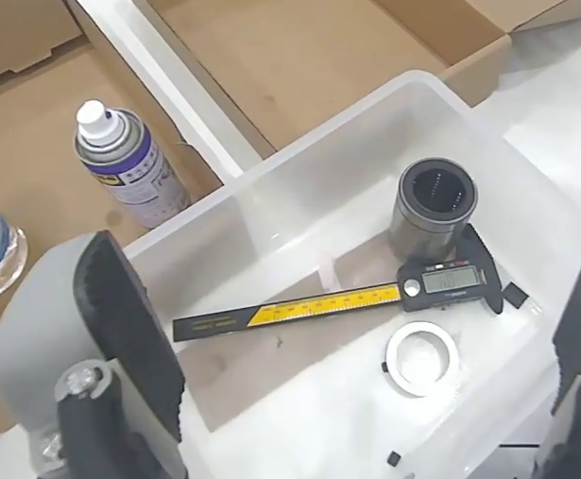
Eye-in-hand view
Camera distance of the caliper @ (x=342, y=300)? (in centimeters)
About 31.9 centimeters from the camera.
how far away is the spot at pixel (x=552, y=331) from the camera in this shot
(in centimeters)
30.4 centimeters, roughly.
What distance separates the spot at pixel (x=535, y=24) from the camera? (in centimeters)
Roughly 35.3 centimeters.
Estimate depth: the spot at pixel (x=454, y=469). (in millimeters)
Roughly 200 millimeters from the viewpoint.
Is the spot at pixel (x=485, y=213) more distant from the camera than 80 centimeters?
Nope.
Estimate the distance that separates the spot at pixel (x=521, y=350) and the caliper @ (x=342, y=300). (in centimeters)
About 13.1 centimeters apart.
